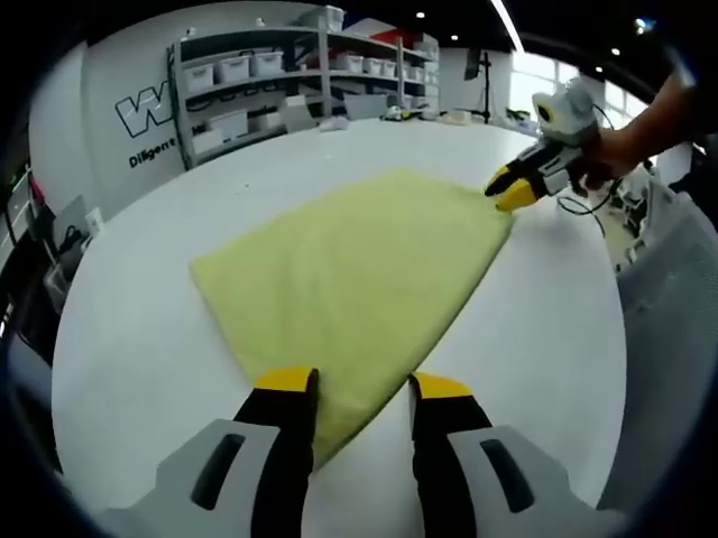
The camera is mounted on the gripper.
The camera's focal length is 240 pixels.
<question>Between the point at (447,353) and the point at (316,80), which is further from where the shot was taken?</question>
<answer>the point at (316,80)</answer>
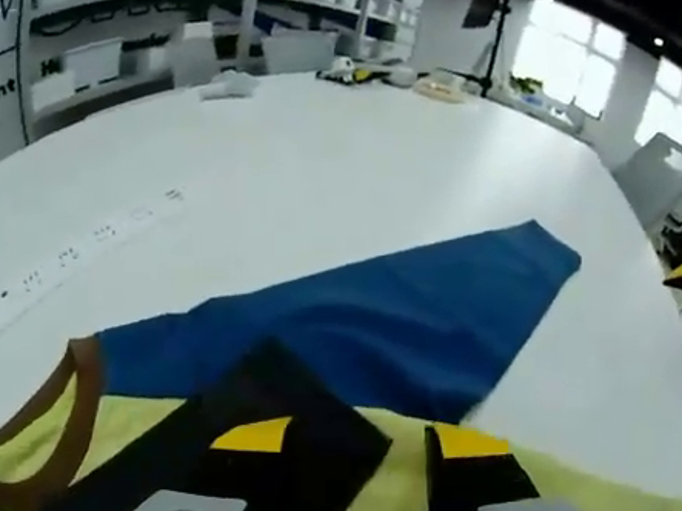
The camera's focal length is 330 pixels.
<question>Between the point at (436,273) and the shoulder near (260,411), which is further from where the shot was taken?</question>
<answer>the point at (436,273)</answer>
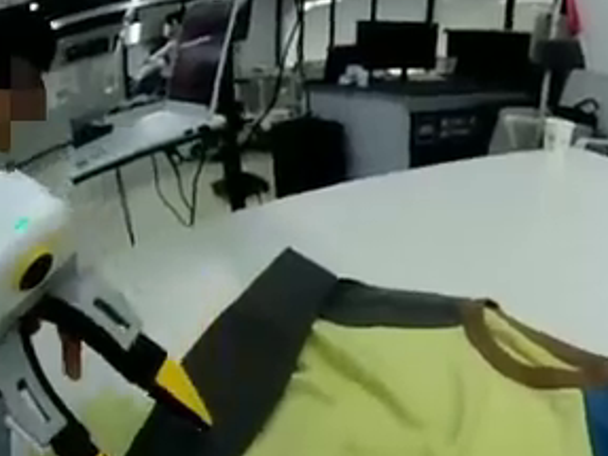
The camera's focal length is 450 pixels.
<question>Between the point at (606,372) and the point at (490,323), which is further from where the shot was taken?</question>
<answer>the point at (490,323)</answer>
